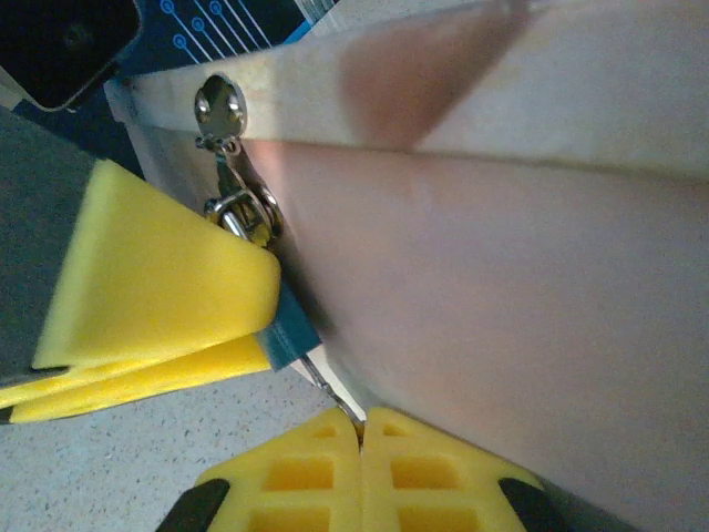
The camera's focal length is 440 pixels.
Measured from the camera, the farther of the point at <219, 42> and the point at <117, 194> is the point at <219, 42>.
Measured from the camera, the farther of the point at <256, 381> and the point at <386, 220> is the point at <256, 381>.
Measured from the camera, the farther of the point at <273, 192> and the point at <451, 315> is the point at <273, 192>.
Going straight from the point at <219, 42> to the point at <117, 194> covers 67.8 centimeters.
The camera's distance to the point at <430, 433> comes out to 7.8 centimeters.
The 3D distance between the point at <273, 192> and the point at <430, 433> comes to 5.5 centimeters.
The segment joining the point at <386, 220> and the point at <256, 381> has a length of 22.1 centimeters.
